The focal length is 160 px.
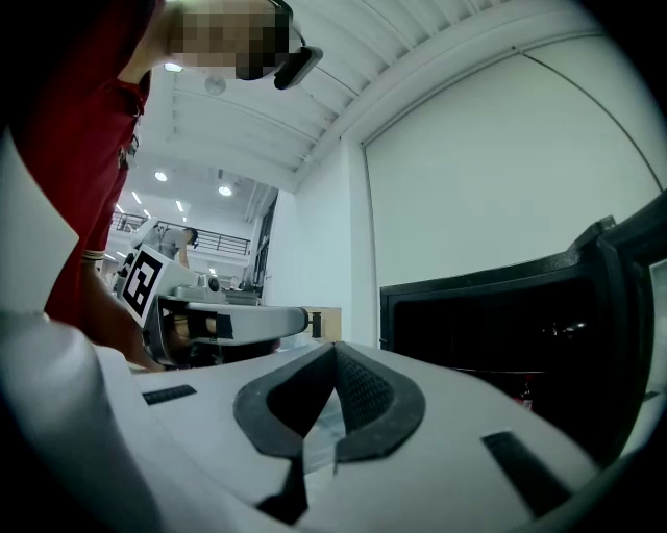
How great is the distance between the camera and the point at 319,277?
4.178ft

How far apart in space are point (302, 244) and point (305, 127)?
1.459m

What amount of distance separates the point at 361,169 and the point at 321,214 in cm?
57.3

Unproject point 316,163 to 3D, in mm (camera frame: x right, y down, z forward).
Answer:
(-260, -1360, 1869)

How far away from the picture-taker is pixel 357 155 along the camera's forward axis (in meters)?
1.364

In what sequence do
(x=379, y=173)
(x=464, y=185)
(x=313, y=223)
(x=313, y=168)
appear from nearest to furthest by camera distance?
(x=464, y=185)
(x=379, y=173)
(x=313, y=223)
(x=313, y=168)

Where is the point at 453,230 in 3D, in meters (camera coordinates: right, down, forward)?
(0.629, -0.190, 0.715)

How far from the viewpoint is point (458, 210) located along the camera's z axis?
702mm

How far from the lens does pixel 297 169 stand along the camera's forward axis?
7.146 ft

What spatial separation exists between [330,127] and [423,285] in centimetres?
204.6

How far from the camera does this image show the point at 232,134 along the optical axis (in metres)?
1.499

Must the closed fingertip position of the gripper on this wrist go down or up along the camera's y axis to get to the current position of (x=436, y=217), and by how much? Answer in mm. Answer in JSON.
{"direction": "up", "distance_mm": 338}

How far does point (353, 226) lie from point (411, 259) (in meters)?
0.449

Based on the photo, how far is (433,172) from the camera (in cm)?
83.5

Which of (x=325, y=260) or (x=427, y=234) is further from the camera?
(x=325, y=260)

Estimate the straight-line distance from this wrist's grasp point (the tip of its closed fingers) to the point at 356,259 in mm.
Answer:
935

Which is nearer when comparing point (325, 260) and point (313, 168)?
point (325, 260)

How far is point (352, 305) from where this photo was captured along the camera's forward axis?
3.038 feet

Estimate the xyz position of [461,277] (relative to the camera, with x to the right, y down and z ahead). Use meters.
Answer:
(0.207, 0.019, 0.220)

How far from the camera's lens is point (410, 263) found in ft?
2.954

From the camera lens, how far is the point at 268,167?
2.073m

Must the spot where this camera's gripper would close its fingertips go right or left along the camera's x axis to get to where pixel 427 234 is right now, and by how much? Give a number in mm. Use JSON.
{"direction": "right", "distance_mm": 545}

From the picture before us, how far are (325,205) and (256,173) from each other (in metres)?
1.551

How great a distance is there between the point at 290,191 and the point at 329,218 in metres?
1.471

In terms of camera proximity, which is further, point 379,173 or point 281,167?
point 281,167

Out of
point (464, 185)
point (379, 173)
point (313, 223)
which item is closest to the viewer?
point (464, 185)

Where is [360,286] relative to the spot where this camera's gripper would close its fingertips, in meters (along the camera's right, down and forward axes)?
(0.161, 0.079, 0.881)
